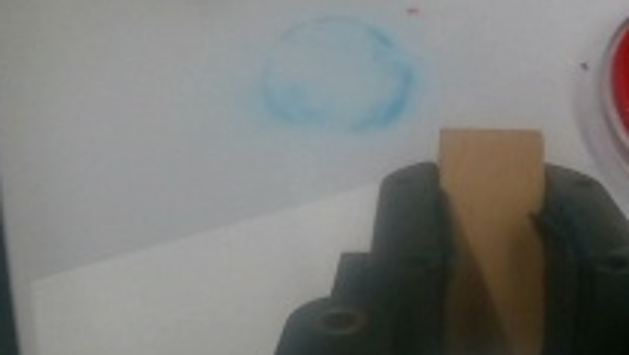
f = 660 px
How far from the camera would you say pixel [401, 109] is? Maybe 21 centimetres.
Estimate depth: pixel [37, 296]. Depth: 19 centimetres.
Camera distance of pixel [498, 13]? Estimated at 22 centimetres.
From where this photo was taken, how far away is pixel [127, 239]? The camera is 20 centimetres from pixel [127, 239].
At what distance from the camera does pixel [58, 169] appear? Close to 21 centimetres.
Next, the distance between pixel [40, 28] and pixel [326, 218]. I'd say 12 centimetres.
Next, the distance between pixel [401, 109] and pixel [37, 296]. 12 centimetres
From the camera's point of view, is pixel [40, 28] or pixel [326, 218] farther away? Probably pixel [40, 28].
